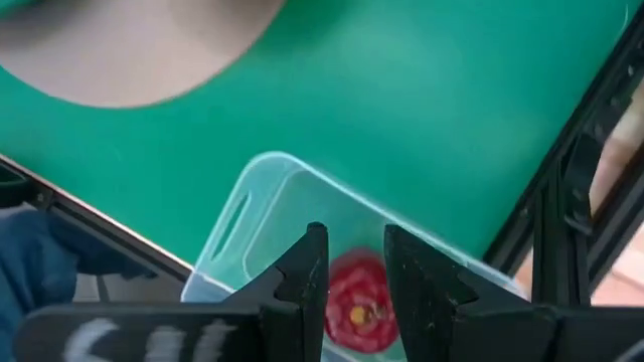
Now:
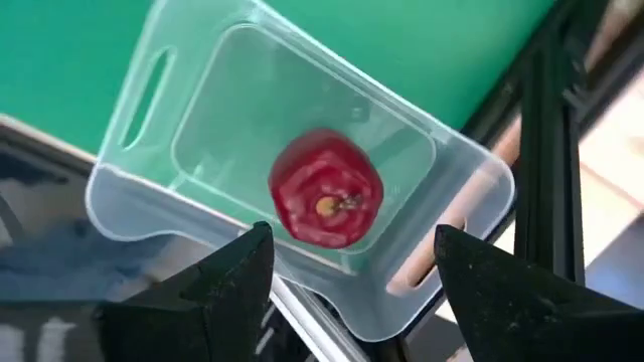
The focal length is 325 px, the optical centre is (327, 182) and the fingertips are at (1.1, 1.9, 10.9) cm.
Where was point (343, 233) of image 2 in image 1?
[374, 339]
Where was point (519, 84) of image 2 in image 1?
[533, 208]
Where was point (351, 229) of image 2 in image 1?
[381, 337]
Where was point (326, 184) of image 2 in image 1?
[358, 295]
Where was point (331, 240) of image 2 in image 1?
[364, 345]
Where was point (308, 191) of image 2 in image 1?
[343, 302]
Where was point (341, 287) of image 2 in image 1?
out of view
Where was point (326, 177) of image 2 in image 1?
[358, 290]
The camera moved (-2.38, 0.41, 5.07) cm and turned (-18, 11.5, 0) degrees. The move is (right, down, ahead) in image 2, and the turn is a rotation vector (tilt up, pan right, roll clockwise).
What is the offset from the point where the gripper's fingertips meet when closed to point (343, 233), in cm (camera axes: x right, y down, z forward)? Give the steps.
Same point in image 1: (374, 339)
Lens distortion: small
With the camera's turn undone = (374, 339) rotated by (18, -11.5, 0) degrees = (307, 225)
Disparity in x = 307 - 343 = -36 px
Pixels from centre = 307 - 327 = -20 px
Depth = (focal length * move right - pixels from centre * move ahead) / disparity = (325 * (-2.38) - (-20) * 5.07) / (-36) = (-773.5 - (-101.4)) / (-36) = -672.1 / (-36) = 18.7 cm
Right of the camera = (x - centre x) * depth / focal length = (343 - 327) * 18.7 / 325 = 0.9 cm
Down from the camera = (y - centre y) * depth / focal length = (233 - 182) * 18.7 / 325 = 2.9 cm
Offset = (right, down, depth) - fingertips = (0.9, 2.9, 18.7) - (1.1, 1.9, 10.9) = (-0.2, 1.0, 7.8) cm
If I closed now, would that point be between the fingertips? no
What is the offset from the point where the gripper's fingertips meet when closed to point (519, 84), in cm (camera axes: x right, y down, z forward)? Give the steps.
Same point in image 1: (533, 208)
Lens distortion: small
With the camera's turn undone = (533, 208) rotated by (18, -11.5, 0) degrees = (454, 107)
Disparity in x = 454 - 519 = -65 px
Pixels from centre = 454 - 327 = 127 px
Depth = (focal length * move right - pixels from centre * move ahead) / disparity = (325 * (-2.38) - 127 * 5.07) / (-65) = (-773.5 - 643.89) / (-65) = -1417.39 / (-65) = 21.8 cm
Right of the camera = (x - centre x) * depth / focal length = (519 - 327) * 21.8 / 325 = 12.9 cm
Down from the camera = (y - centre y) * depth / focal length = (84 - 182) * 21.8 / 325 = -6.6 cm
Offset = (right, down, depth) - fingertips = (12.9, -6.6, 21.8) - (1.1, 1.9, 10.9) = (11.8, -8.5, 10.9) cm
If I closed now, would that point be between the fingertips? no
